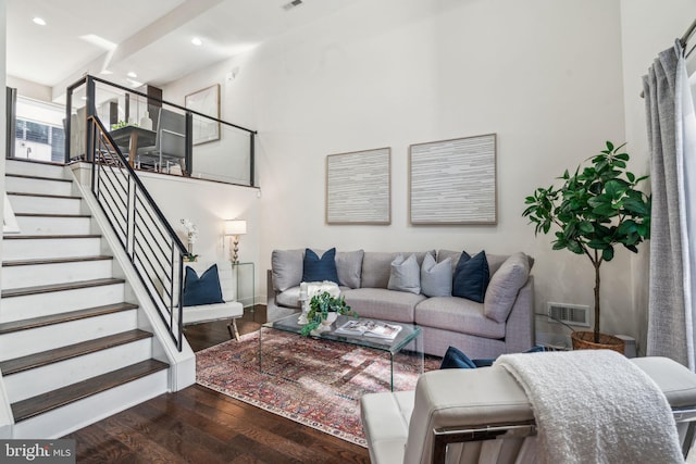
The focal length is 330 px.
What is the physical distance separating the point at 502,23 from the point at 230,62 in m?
4.35

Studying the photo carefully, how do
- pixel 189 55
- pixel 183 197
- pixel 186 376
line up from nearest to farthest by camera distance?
pixel 186 376 → pixel 183 197 → pixel 189 55

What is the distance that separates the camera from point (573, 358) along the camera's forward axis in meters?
0.69

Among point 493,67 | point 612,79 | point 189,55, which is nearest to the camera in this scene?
point 612,79

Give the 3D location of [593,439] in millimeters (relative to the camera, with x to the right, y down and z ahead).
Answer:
(433, 367, 592)

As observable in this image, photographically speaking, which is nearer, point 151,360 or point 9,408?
point 9,408

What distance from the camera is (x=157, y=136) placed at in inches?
180

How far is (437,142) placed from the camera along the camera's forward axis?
12.5 ft

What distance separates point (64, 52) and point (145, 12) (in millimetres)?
2436

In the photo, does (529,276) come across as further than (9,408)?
Yes

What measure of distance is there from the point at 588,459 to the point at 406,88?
4.06 meters

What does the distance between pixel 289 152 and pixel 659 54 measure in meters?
4.06

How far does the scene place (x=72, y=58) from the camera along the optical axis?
6.25m

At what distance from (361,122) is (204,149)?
233cm

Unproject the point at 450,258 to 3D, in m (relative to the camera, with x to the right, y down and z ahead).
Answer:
(1.06, 0.27, 3.45)

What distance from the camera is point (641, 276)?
2.62 meters

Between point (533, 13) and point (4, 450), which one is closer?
point (4, 450)

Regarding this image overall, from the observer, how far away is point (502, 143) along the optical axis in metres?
3.49

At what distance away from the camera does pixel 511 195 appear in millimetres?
3443

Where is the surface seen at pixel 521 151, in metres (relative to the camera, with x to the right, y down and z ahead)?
(1.76, -0.82, 3.40)

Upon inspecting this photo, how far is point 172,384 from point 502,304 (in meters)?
2.51

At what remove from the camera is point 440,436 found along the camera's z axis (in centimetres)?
60

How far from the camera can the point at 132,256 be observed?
310cm
